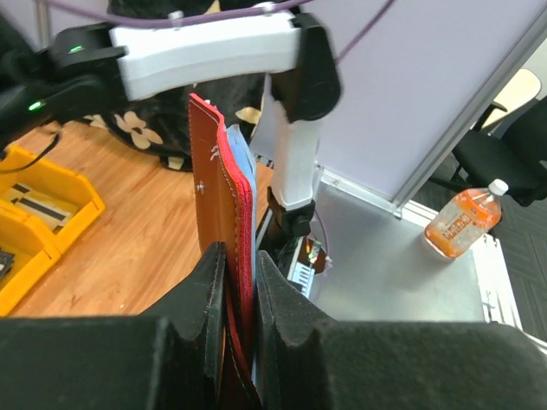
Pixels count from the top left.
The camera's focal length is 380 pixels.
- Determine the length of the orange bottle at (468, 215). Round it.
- 20 cm.
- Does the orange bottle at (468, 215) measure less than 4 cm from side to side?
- No.
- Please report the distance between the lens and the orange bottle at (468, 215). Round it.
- 79 cm.
